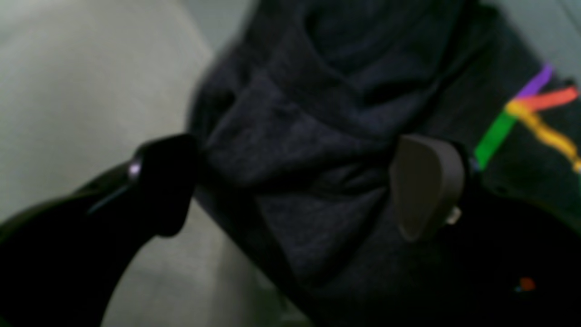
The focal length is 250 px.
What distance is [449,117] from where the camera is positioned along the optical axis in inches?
4.50

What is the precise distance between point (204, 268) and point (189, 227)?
26 millimetres

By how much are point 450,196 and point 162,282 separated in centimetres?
15.5

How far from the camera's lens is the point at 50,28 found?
0.517 feet

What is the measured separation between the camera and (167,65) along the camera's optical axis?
0.157 m

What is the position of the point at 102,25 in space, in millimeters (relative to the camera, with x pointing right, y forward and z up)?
(-127, 160, 92)

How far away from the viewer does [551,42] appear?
160mm

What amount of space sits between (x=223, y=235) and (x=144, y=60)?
12.2 centimetres

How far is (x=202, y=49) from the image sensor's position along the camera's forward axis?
16.0 centimetres

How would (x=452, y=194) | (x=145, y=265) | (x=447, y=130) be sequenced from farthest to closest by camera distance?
(x=145, y=265) > (x=447, y=130) > (x=452, y=194)

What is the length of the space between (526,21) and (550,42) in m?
0.021

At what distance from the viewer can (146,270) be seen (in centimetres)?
14.3

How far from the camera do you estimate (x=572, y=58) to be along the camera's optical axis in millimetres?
158

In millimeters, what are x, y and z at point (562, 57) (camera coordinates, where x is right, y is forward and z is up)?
(177, 159, 72)

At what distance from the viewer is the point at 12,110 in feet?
0.488

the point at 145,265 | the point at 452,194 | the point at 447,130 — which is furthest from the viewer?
the point at 145,265

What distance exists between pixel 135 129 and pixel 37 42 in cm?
8.9

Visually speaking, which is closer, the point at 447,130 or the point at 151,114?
the point at 447,130

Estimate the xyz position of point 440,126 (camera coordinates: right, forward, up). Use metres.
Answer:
(0.067, 0.114, 0.018)

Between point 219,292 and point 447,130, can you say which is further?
point 219,292

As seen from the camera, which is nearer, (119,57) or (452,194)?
(452,194)

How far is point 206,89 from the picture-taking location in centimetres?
11.7

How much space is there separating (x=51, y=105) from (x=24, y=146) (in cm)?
2.9
